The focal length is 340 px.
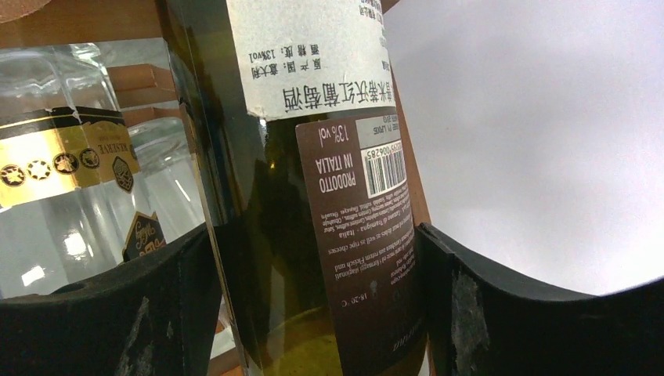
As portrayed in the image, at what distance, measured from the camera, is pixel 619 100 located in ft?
0.815

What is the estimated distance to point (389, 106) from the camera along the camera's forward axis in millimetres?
106

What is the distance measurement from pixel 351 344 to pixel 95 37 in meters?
0.144

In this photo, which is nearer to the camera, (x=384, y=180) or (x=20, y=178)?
(x=384, y=180)

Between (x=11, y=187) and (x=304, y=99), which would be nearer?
(x=304, y=99)

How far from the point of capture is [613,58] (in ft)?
0.799

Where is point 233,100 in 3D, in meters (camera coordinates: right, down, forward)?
(-0.028, -0.023, 0.092)

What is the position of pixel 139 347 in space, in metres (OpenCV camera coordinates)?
(-0.046, 0.037, 0.077)

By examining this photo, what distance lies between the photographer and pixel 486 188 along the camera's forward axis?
37.5 centimetres

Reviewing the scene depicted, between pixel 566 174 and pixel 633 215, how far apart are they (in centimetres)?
5.6

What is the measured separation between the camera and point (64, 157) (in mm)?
150

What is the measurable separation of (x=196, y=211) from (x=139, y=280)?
27.7 cm

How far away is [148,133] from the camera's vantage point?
11.23 inches

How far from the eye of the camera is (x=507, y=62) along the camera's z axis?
30.8cm

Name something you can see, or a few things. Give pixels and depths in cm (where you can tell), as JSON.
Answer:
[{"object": "wine bottle", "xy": [329, 157], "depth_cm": 9.3}, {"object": "clear bottle", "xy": [79, 180]}]

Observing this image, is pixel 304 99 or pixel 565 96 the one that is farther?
pixel 565 96

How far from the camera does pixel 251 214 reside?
0.097 m

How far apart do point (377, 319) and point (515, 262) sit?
0.337m
